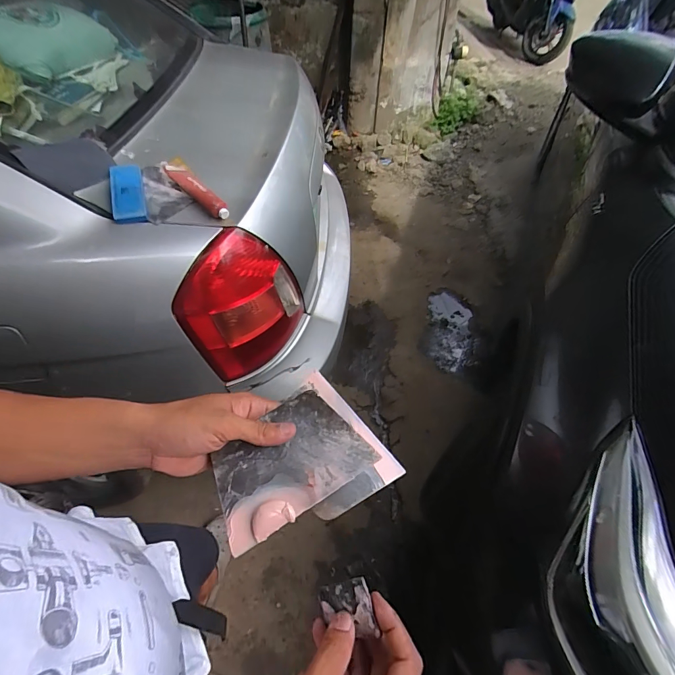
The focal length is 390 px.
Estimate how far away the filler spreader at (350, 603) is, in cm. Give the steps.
Opposite edges: (347, 579), (362, 638)
Real size ≈ 4.8 cm
Apparent size = √((362 − 347)² + (638 − 579)²) = 61 px
Distance = focal length × real size / apparent size = 390 × 4.8 / 61 = 30.7 cm
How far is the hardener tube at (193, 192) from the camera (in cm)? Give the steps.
Opposite edges: (165, 163), (227, 218)
Real size ≈ 16.5 cm
Apparent size = √((227 − 165)² + (218 − 163)²) = 83 px
Distance = focal length × real size / apparent size = 390 × 16.5 / 83 = 77.5 cm
